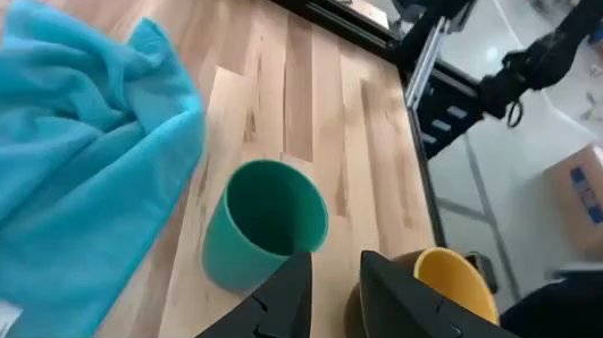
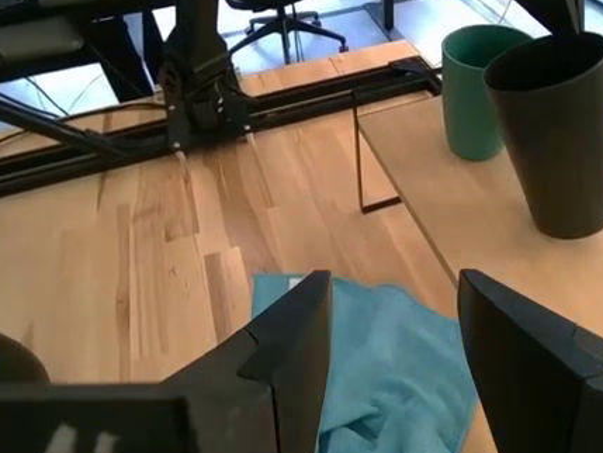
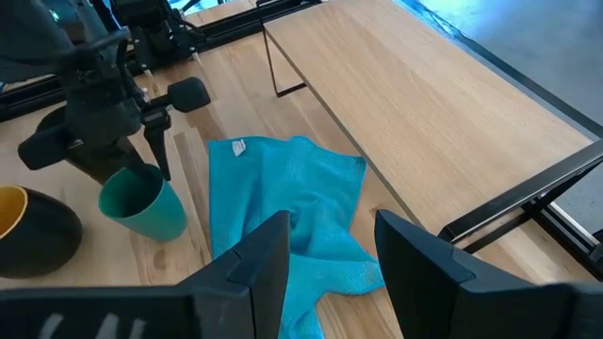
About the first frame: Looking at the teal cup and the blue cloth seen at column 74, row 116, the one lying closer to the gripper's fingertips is the teal cup.
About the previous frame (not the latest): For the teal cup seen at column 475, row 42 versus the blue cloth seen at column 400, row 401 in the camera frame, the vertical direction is up.
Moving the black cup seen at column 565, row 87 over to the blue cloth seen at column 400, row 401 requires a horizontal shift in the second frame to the left.
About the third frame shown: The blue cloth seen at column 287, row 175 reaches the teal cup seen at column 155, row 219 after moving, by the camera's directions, 158 millimeters left, 54 millimeters down and 84 millimeters back.
